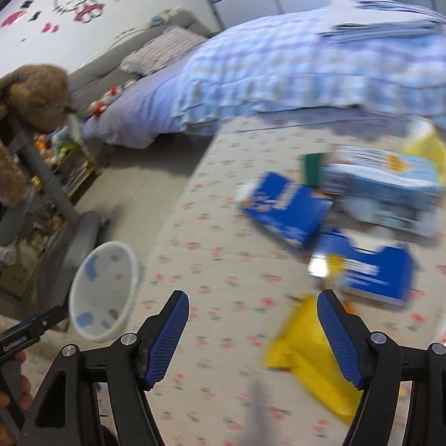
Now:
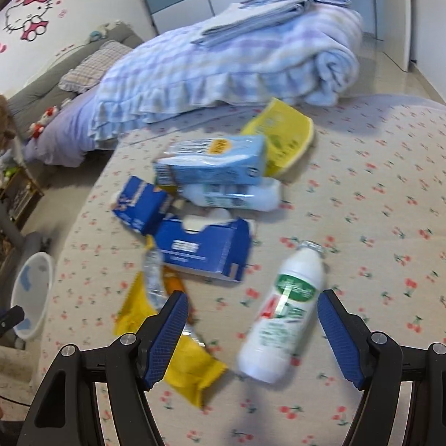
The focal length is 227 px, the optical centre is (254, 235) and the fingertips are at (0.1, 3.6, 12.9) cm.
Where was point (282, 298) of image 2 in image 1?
out of view
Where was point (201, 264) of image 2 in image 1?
[380, 289]
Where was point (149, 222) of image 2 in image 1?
[311, 232]
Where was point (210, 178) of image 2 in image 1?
[388, 196]
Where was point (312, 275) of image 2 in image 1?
out of view
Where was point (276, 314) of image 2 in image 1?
out of view
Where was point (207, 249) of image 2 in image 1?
[388, 273]
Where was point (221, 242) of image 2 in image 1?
[399, 267]
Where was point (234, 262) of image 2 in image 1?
[404, 287]
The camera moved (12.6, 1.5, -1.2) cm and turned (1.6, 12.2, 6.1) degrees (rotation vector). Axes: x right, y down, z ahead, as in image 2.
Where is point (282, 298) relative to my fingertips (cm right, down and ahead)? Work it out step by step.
In image 1: out of view, so can't triangulate
Depth ≈ 15.7 cm
Right of the camera ≈ 2.0 cm
Down from the camera ≈ 4.5 cm
From the fingertips = (right, down, depth) - fingertips = (2.0, 4.5, 15.7) - (0.1, 3.6, 12.9) = (1.9, 0.9, 2.8) cm
Is that point where the fingertips would close? no
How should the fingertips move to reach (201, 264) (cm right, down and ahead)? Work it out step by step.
In image 1: (380, 289)
Lens distortion: too large to triangulate
Depth ≈ 20.2 cm
Right of the camera ≈ -4.9 cm
Down from the camera ≈ 2.7 cm
From the fingertips = (right, down, depth) - fingertips = (-4.9, 2.7, 20.2) - (0.1, 3.6, 12.9) = (-5.0, -0.9, 7.3) cm
Is that point where the fingertips would close? no
